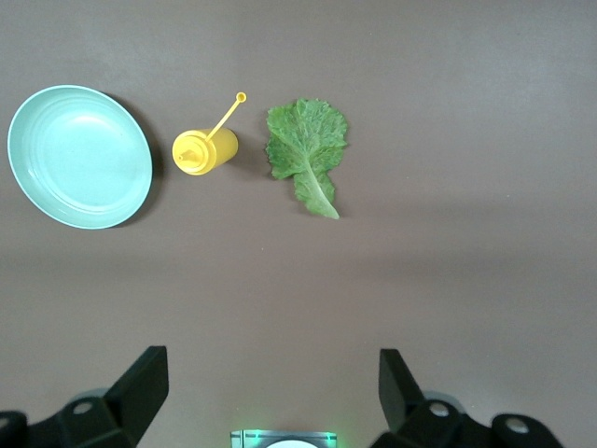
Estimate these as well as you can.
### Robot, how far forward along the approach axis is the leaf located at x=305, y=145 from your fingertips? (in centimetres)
Close to 35 centimetres.

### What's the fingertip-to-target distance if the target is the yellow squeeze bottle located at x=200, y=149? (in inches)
11 inches from the fingertips.

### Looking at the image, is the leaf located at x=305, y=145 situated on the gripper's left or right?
I'd say right.

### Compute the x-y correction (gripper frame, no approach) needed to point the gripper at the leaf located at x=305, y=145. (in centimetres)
Move the gripper 2 centimetres right and 13 centimetres up.

